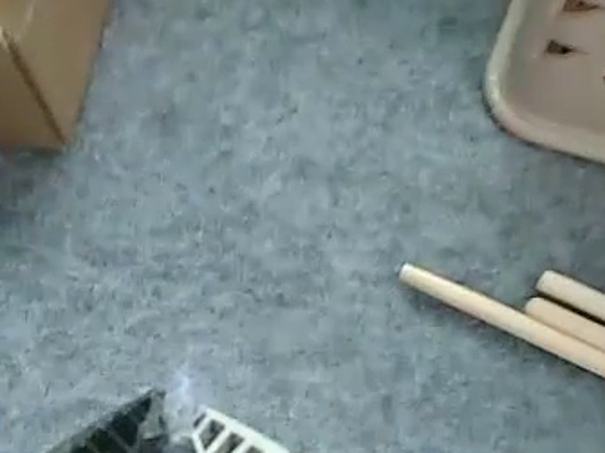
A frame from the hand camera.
How much distance separates the camera from pixel x=549, y=80?
1. 21.1 centimeters
2. 10.9 centimeters
Answer:
1
How much distance separates the camera from pixel x=91, y=110?
1. 11.9 centimeters
2. 49.2 centimeters
3. 24.2 centimeters
Answer:
3
How much distance separates the camera from pixel x=284, y=29?
1. 25.7 centimeters
2. 13.1 centimeters
Answer:
1
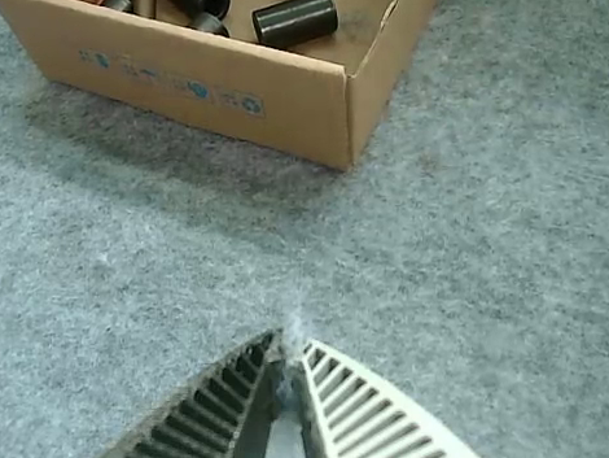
How much distance separates the camera from pixel x=436, y=49?
1. 6.1 centimeters
2. 26.4 centimeters
3. 16.2 centimeters
4. 9.9 centimeters
Answer:
2
How much distance separates the camera from pixel x=559, y=405?
1. 10.6 centimeters
2. 6.2 centimeters
3. 18.0 centimeters
4. 3.6 centimeters
Answer:
3
How much distance separates the camera from pixel x=607, y=169?
1. 22.5 centimeters
2. 35.4 centimeters
Answer:
1
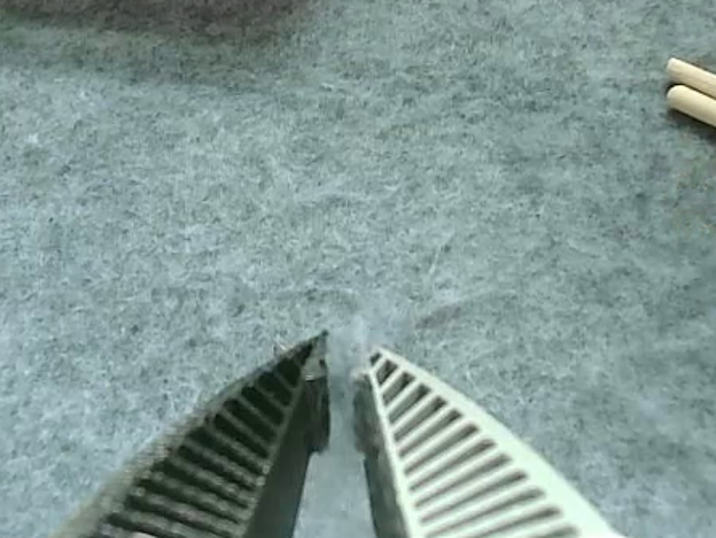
How much distance separates the camera from pixel x=330, y=173?
1. 26.0 centimeters
2. 18.4 centimeters
Answer:
2
How much distance separates the camera from pixel x=464, y=361?
1. 8.1 centimeters
2. 32.4 centimeters
3. 16.2 centimeters
Answer:
3
How much distance separates the camera from pixel x=507, y=63?
1. 36.4 centimeters
2. 18.7 centimeters
Answer:
2
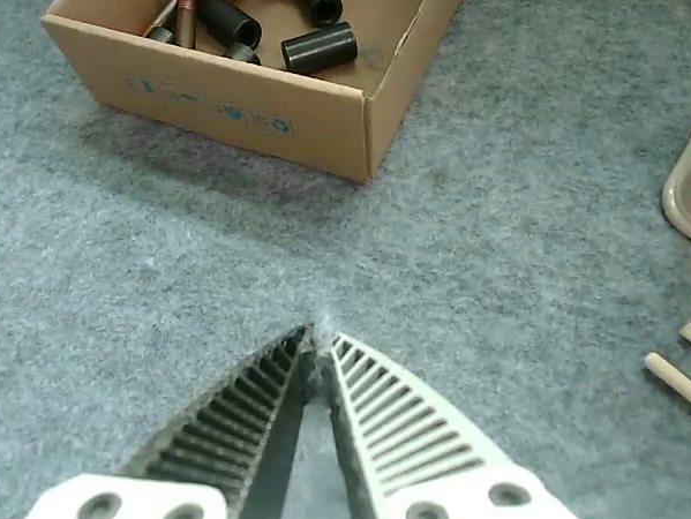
How much distance separates the camera from pixel x=596, y=65?
1. 25.9 centimeters
2. 38.2 centimeters
Answer:
1
How much distance separates the camera from pixel x=579, y=103?
1. 52.8 centimeters
2. 24.8 centimeters
Answer:
2
How much distance separates the camera from pixel x=340, y=112?
1. 9.1 centimeters
2. 13.4 centimeters
3. 19.5 centimeters
Answer:
3
